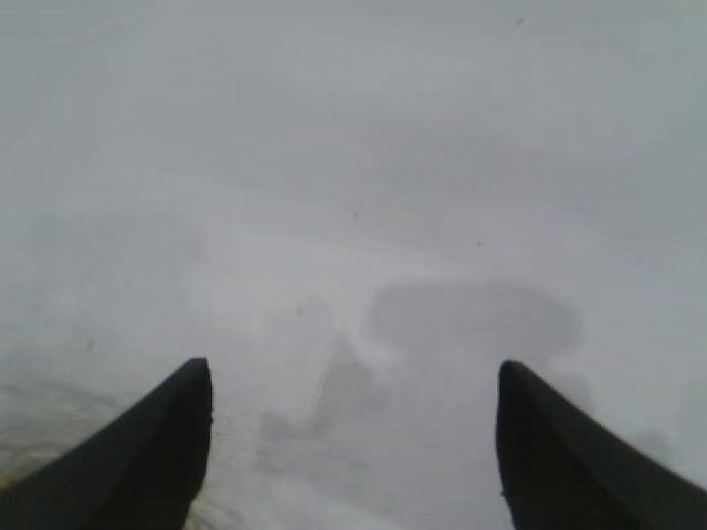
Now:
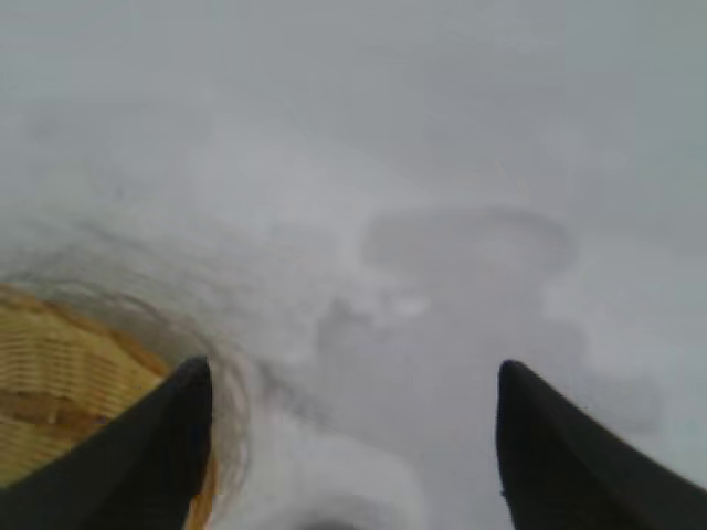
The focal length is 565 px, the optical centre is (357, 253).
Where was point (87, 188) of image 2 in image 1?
[66, 349]
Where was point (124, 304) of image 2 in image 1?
hidden
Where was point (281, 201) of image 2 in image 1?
[255, 341]
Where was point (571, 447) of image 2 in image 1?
on the gripper
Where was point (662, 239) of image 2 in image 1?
[627, 341]
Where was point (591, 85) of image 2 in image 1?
[534, 201]
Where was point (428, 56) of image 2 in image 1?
[380, 189]
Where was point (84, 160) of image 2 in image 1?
[63, 322]
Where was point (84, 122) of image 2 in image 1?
[62, 284]
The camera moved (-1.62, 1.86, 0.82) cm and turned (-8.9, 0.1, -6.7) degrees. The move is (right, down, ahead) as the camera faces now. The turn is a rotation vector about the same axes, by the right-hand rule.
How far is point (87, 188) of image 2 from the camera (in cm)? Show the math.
Same point in image 1: (66, 349)
Lens distortion: small
Without the rotation = (66, 349) rotated by (8.9, -0.1, 6.7) degrees = (63, 226)
Parallax in y = 226 − 188 = 38 px
Pixels from centre = 226 − 253 = -27 px
Depth = (focal length × move down − pixels from centre × move ahead) ÷ parallax = (565 × 1.86 − (-27) × 0.82) ÷ 38 = (1050.9 − (-22.14)) ÷ 38 = 1073.04 ÷ 38 = 28.2 cm
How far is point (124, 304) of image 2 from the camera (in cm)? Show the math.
Same point in image 1: hidden, so can't triangulate
Depth ≈ 28.0 cm
